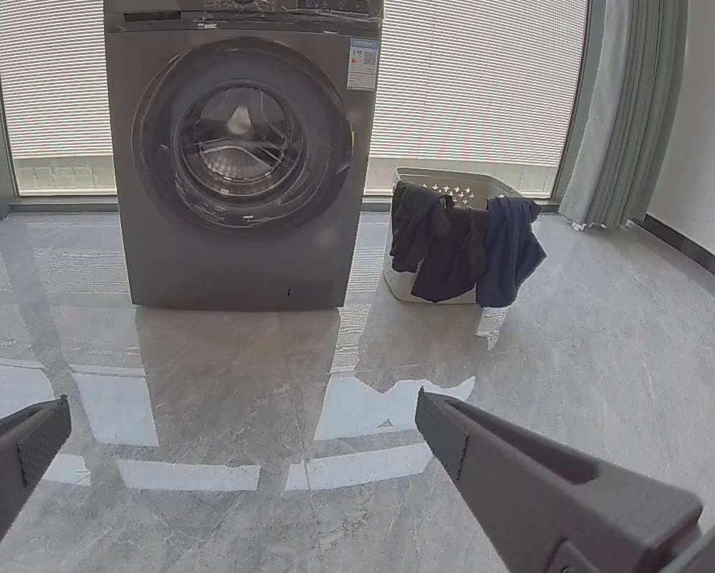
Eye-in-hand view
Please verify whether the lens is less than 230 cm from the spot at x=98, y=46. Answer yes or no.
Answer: Yes
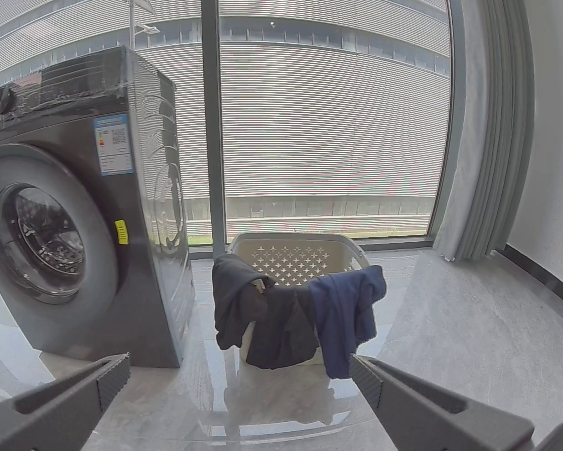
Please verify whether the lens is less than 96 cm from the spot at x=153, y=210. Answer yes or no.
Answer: Yes
